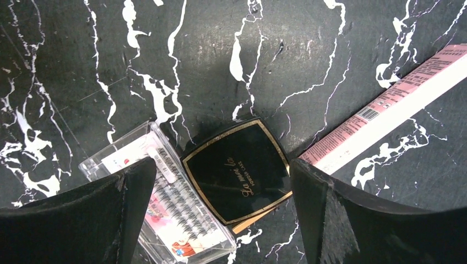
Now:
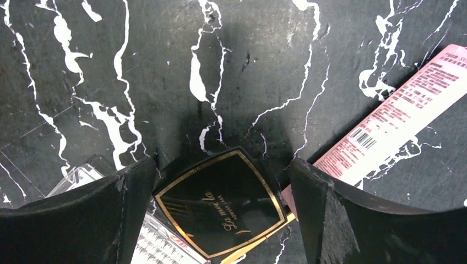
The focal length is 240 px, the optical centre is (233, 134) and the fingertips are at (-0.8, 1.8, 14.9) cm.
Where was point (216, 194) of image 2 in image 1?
[237, 160]
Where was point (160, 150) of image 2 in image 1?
[196, 122]
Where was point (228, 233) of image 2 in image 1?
[246, 200]
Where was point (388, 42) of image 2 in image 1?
[403, 40]
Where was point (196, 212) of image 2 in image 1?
[218, 176]
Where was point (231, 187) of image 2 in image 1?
[251, 154]
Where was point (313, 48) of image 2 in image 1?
[338, 41]
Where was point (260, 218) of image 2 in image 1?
[275, 185]
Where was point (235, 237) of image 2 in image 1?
[251, 204]
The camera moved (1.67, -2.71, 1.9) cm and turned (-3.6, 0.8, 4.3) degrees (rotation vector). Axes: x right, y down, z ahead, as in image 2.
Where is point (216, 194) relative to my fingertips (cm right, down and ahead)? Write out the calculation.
Same point in image 1: (237, 160)
Lens distortion: small
Corrected for the turn = (237, 160) rotated by (3.6, -0.8, -4.3) degrees = (235, 145)
Disparity in y = 145 − 194 = -49 px
Pixels from centre = 145 − 134 = 11 px
Depth = (focal length × move down − pixels from centre × move ahead) / disparity = (240 × (-2.71) − 11 × 1.9) / (-49) = (-650.4 − 20.9) / (-49) = -671.3 / (-49) = 13.7 cm
Right of the camera = (x − centre x) × depth / focal length = (216 − 233) × 13.7 / 240 = -1.0 cm
Down from the camera = (y − centre y) × depth / focal length = (194 − 134) × 13.7 / 240 = 3.4 cm
From the fingertips = (right, down, depth) − fingertips = (-1.0, 3.4, 13.7) − (-0.8, 1.8, 14.9) = (-0.2, 1.6, -1.2) cm
Is that point where the fingertips would close? yes
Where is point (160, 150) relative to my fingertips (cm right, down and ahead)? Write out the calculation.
Same point in image 1: (196, 122)
Lens distortion: small
Corrected for the turn = (196, 122) rotated by (3.6, -0.8, -4.3) degrees = (191, 110)
Disparity in y = 110 − 150 = -40 px
Pixels from centre = 110 − 134 = -24 px
Depth = (focal length × move down − pixels from centre × move ahead) / disparity = (240 × (-2.71) − (-24) × 1.9) / (-40) = (-650.4 − (-45.6)) / (-40) = -604.8 / (-40) = 15.1 cm
Right of the camera = (x − centre x) × depth / focal length = (160 − 233) × 15.1 / 240 = -4.6 cm
Down from the camera = (y − centre y) × depth / focal length = (150 − 134) × 15.1 / 240 = 1.0 cm
From the fingertips = (right, down, depth) − fingertips = (-4.6, 1.0, 15.1) − (-0.8, 1.8, 14.9) = (-3.8, -0.8, 0.2) cm
Is that point where the fingertips would close? maybe
